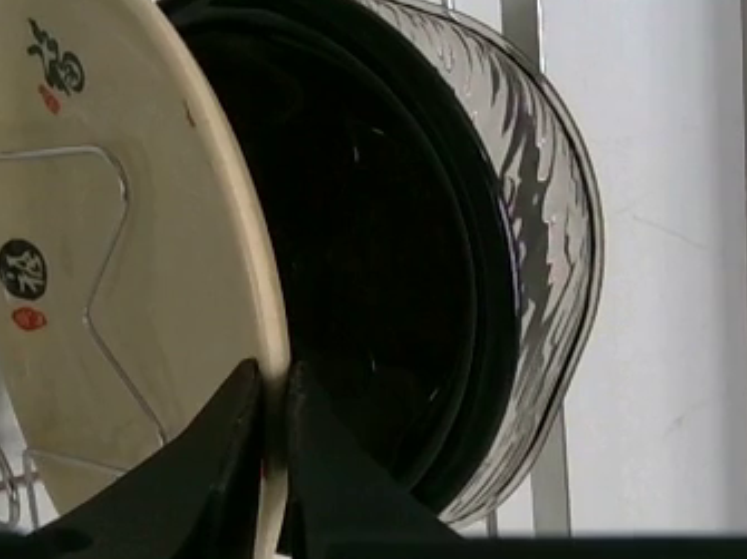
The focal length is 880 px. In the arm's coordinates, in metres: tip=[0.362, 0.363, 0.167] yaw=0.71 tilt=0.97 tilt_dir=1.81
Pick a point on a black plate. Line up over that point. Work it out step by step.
Black plate: pixel (328, 16)
Where the gripper would land: (199, 359)
Offset right in the picture ≈ 0.030 m
Offset up in the picture ≈ 0.072 m
Picture right, in the arm's axes = (cos(yaw), sin(yaw)) = (cos(0.71), sin(0.71)) = (0.758, 0.652)
Picture up, in the arm's axes = (-sin(yaw), cos(yaw)) = (-0.652, 0.758)
Move = offset right * picture right + offset up * picture up = 0.030 * (0.758, 0.652) + 0.072 * (-0.652, 0.758) = (-0.024, 0.074) m
New position = tip + move = (0.362, 0.363) + (-0.024, 0.074) = (0.338, 0.437) m
Distance to move = sqrt((-0.024)^2 + 0.074^2) = 0.078 m
Lined up before moving (within 0.02 m)? 0.078 >= 0.02, so no
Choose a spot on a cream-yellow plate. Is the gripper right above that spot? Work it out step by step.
Cream-yellow plate: pixel (81, 61)
Where the gripper would land: (199, 359)
Offset right in the picture ≈ -0.018 m
Offset up in the picture ≈ 0.059 m
Picture right, in the arm's axes = (cos(yaw), sin(yaw)) = (cos(0.71), sin(0.71)) = (0.758, 0.652)
Picture up, in the arm's axes = (-sin(yaw), cos(yaw)) = (-0.652, 0.758)
Move = offset right * picture right + offset up * picture up = -0.018 * (0.758, 0.652) + 0.059 * (-0.652, 0.758) = (-0.052, 0.033) m
New position = tip + move = (0.362, 0.363) + (-0.052, 0.033) = (0.310, 0.396) m
Distance to move = sqrt((-0.052)^2 + 0.033^2) = 0.062 m
Lined up (within 0.02 m)? 0.062 >= 0.02, so no
